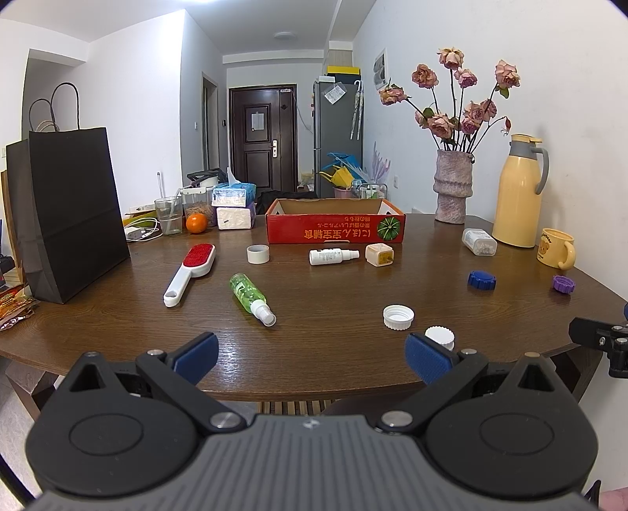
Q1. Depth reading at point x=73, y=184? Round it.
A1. about 43cm

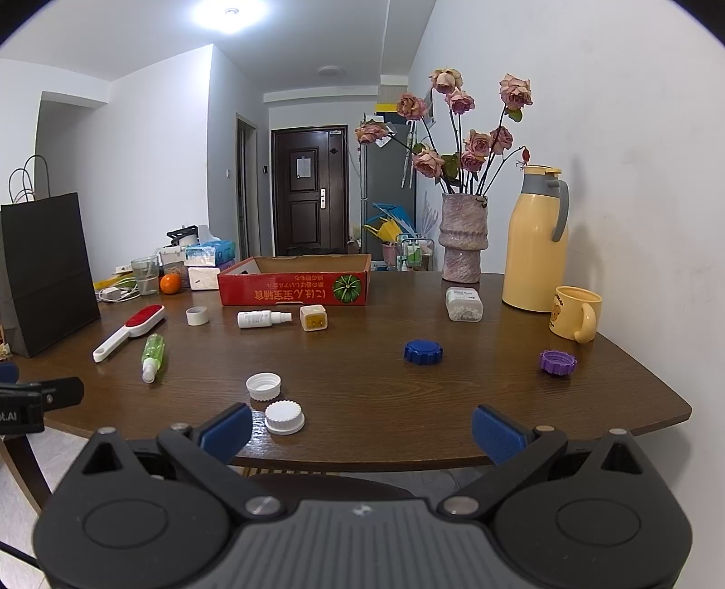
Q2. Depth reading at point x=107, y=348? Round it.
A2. about 46cm

